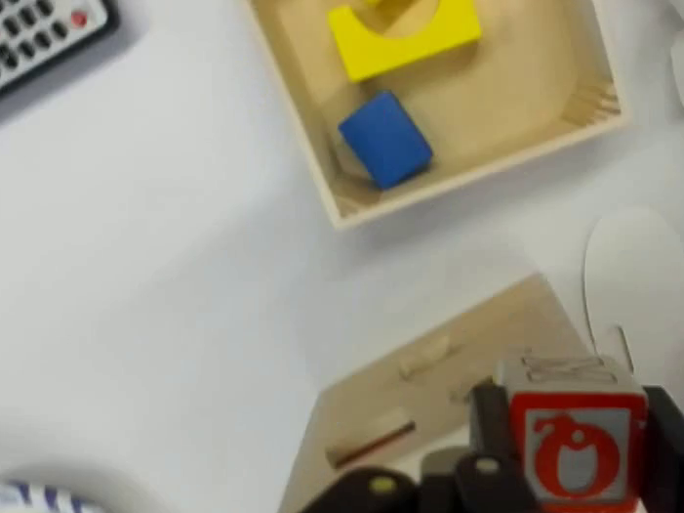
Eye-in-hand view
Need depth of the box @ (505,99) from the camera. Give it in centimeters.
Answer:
33 cm.
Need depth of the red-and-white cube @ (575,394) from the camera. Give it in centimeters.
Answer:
16 cm.
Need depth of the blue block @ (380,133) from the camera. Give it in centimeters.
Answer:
31 cm.
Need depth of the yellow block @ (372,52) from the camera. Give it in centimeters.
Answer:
29 cm.
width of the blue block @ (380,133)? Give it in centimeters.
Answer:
3 cm.
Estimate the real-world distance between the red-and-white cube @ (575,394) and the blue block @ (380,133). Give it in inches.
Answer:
8 in.
